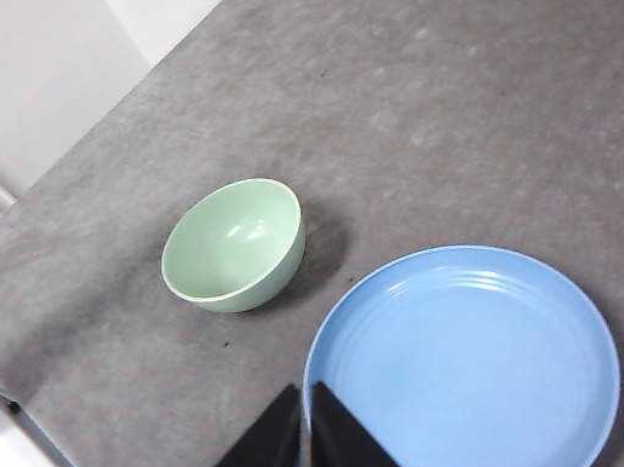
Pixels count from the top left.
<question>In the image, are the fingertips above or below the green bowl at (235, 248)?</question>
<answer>Below</answer>
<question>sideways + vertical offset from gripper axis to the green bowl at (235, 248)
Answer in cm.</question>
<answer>left by 6.7 and down by 10.3</answer>
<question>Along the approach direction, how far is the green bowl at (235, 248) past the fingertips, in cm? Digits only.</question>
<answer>40.7</answer>
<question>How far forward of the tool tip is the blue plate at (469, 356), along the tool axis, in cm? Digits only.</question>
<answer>22.5</answer>
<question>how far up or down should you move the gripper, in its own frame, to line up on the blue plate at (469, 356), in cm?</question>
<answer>down by 11.9</answer>
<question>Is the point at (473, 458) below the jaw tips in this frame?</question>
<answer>Yes</answer>
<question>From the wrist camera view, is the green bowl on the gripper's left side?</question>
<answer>Yes</answer>
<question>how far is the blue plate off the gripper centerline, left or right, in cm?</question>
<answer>right by 11.4</answer>
